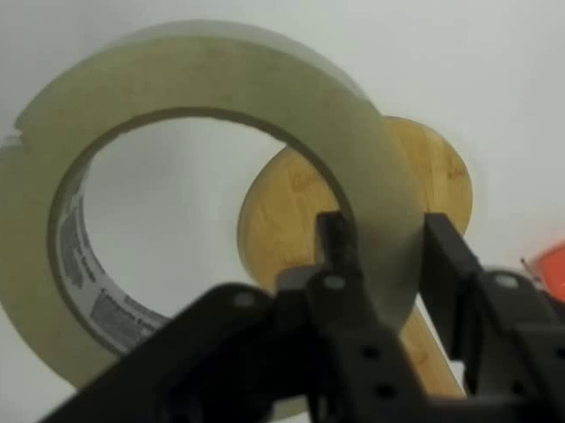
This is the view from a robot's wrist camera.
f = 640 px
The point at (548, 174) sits 46.3 centimetres from the camera.
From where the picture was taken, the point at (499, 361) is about 11.3 centimetres away.
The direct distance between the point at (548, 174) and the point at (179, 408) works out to 42.3 centimetres.
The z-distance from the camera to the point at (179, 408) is 9.8 centimetres.
